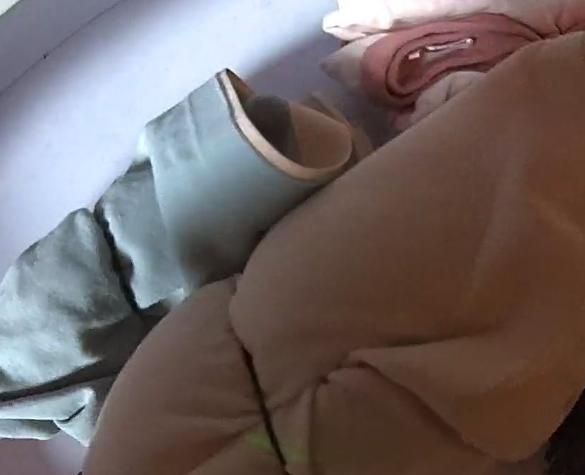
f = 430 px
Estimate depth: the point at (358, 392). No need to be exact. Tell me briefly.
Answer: Maybe 7 cm.
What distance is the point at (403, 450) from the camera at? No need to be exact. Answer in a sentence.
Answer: I'd estimate 7 cm.
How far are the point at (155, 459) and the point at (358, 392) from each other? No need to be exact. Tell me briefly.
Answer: Close to 4 cm.
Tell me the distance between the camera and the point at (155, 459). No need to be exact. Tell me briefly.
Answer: Estimated at 7 cm.
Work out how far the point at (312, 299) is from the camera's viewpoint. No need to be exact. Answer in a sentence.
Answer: It's 8 cm away.
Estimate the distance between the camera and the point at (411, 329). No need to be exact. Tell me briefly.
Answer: About 7 cm from the camera.
